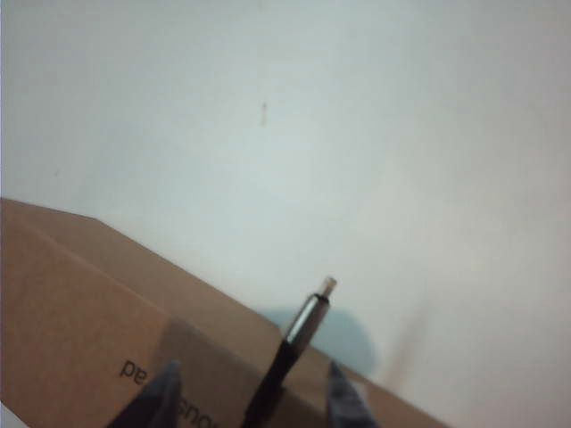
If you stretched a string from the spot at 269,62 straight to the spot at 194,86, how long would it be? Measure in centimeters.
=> approx 4.8 cm
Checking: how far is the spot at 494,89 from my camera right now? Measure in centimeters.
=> 19.6 cm, roughly.
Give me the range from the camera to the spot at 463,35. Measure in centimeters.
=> About 20.5 cm from the camera.
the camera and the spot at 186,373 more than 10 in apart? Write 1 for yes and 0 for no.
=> 0
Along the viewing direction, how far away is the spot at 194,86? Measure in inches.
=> 9.5 in.
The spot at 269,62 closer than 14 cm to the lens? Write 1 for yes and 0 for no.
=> 0
